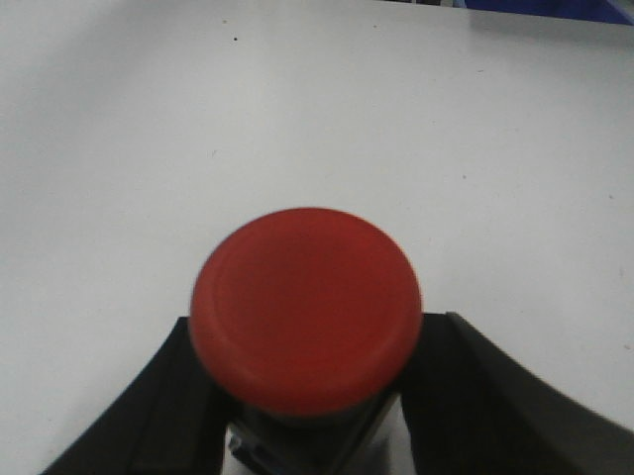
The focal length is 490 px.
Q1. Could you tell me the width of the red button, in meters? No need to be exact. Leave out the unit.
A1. 0.04

